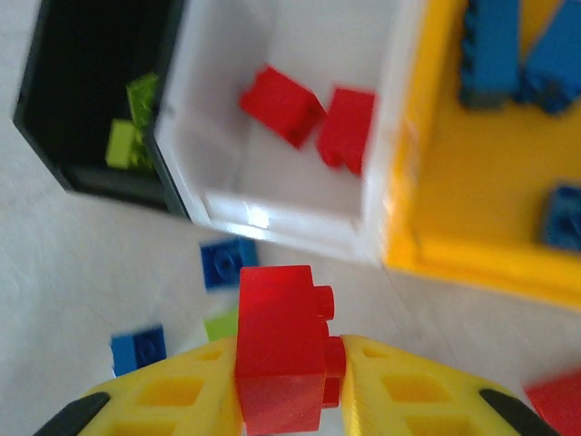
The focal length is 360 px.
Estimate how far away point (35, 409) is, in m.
0.307
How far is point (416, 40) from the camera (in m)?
0.145
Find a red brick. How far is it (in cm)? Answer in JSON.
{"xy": [281, 359], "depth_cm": 7.5}
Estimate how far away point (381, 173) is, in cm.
14.6
